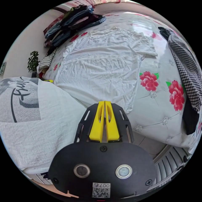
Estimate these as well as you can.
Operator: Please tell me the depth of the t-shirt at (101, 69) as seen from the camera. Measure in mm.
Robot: From the viewpoint of this photo, the t-shirt at (101, 69) is 206 mm away.
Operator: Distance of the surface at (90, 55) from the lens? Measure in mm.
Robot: Seen from the camera, the surface at (90, 55) lies at a depth of 229 mm.
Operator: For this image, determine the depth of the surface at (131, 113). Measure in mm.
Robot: The range from the camera to the surface at (131, 113) is 169 mm.
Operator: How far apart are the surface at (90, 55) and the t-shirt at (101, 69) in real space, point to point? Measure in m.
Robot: The surface at (90, 55) and the t-shirt at (101, 69) sit about 0.116 m from each other.
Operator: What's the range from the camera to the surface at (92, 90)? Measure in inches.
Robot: In this image, the depth of the surface at (92, 90) is roughly 8.4 in.
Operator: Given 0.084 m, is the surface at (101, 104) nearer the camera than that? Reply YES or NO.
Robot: NO.
